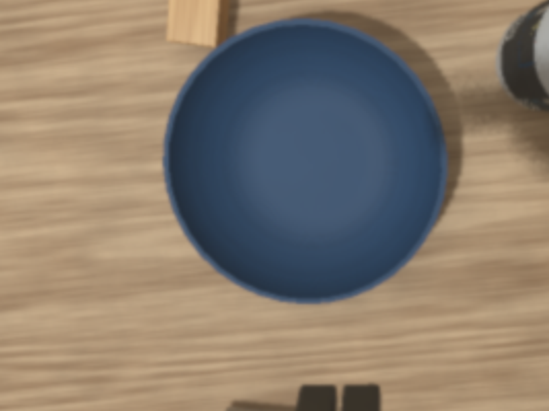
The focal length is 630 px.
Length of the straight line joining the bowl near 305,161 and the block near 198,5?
3.9 inches

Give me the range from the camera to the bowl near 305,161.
14.5 inches

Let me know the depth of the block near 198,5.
13.6 inches

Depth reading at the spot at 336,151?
14.4 inches

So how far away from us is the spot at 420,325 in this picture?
14.9 inches

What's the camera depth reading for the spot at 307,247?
14.7 inches

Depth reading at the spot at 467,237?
14.3 inches

